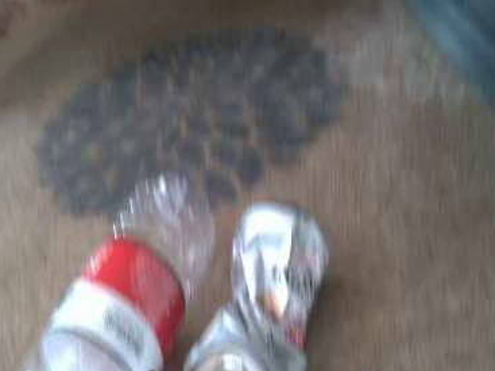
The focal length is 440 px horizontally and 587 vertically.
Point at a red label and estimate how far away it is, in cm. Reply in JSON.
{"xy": [126, 265], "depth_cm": 24.4}
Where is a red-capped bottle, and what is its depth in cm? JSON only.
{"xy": [111, 332], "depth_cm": 22.1}
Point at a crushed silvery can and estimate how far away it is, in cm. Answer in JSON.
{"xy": [246, 368], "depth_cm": 21.6}
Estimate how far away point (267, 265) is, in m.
0.256
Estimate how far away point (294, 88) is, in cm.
49.2
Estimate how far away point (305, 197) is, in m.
0.363
